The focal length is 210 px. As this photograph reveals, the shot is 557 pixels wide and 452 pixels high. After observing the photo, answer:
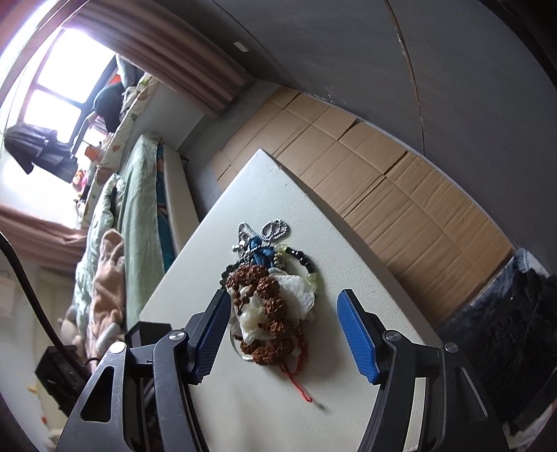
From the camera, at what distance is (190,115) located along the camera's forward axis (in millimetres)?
1332

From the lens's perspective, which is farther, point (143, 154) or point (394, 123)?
point (143, 154)

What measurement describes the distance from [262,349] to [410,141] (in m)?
0.68

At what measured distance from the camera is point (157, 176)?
0.95 meters

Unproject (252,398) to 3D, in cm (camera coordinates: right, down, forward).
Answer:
(-3.2, 17.0, 18.1)

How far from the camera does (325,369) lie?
0.488 feet

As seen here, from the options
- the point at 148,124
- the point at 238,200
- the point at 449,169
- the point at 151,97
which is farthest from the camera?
the point at 148,124

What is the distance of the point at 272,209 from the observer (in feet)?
0.74

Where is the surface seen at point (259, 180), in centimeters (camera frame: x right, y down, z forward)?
(-2.7, -7.0, 24.8)

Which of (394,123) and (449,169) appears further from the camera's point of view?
(394,123)

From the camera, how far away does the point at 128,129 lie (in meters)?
1.13

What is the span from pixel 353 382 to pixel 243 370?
4.72 inches

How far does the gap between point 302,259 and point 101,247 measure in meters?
0.80

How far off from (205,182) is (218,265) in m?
1.10

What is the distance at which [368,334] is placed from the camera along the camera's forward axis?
0.250 ft

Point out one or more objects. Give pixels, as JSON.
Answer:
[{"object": "red cord", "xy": [295, 382]}]

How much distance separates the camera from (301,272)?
0.608 ft

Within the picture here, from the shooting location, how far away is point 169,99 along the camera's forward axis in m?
1.15
